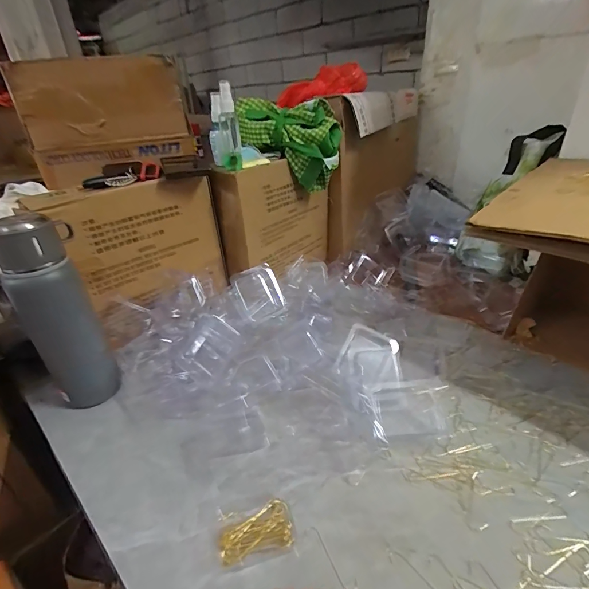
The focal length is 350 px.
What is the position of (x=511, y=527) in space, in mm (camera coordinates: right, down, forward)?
(217, 233, 345)

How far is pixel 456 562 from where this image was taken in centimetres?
32.0

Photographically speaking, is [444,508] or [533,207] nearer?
[444,508]

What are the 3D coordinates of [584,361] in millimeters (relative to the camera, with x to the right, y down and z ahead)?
(450, 104, 535)

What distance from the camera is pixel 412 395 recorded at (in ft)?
1.62

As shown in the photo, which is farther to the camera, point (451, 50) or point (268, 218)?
point (451, 50)

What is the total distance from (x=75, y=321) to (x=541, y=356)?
72.6cm

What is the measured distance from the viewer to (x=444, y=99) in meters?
0.93

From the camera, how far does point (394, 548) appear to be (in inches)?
13.16

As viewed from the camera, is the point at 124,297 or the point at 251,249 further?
the point at 251,249

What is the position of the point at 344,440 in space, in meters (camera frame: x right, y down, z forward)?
(0.063, 0.187, 0.442)

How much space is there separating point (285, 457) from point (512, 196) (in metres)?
0.52

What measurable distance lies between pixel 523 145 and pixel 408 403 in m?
0.63

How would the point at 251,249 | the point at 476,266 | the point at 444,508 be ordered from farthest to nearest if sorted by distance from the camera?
the point at 476,266, the point at 251,249, the point at 444,508

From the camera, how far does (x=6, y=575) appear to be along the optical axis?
22.85 inches

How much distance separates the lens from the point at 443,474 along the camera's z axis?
39.5cm

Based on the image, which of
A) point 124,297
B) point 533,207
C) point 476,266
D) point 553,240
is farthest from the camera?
point 476,266

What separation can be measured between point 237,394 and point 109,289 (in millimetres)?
289

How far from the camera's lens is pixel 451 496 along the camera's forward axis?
14.67 inches

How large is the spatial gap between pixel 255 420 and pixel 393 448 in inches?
7.12

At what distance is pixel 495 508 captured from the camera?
1.183ft

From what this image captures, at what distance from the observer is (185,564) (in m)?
0.33

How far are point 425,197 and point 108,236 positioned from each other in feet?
2.54
